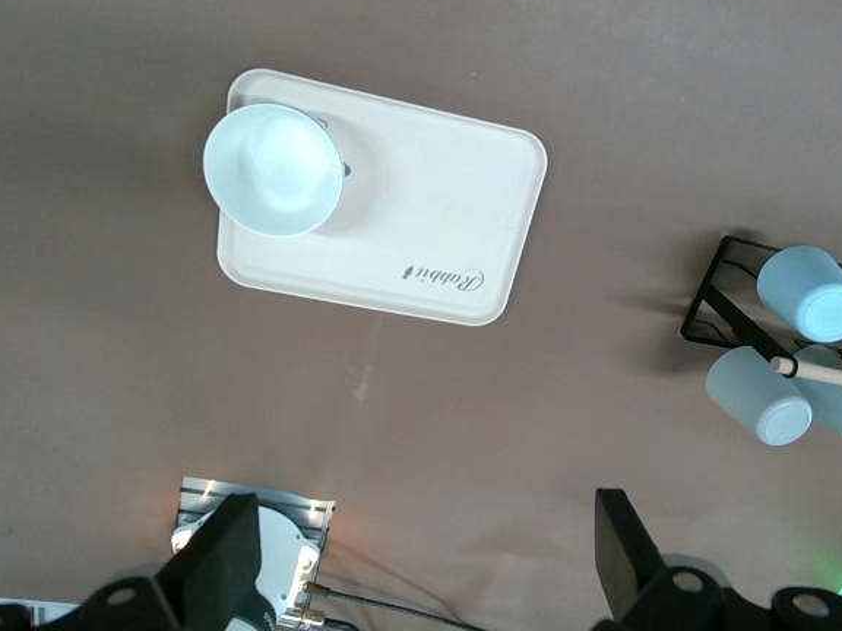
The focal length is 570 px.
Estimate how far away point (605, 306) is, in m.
0.650
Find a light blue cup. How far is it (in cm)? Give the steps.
Location: (804, 287)
Endpoints: (788, 324), (837, 264)
Size in pixels = sqrt((837 - 788)^2 + (324 - 264)^2) = 77 px
True size: about 6.9 cm
Distance = focal length * true size / size in pixels = 570 * 6.9 / 77 = 51.1 cm
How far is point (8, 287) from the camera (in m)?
0.582
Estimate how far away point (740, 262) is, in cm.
63.3
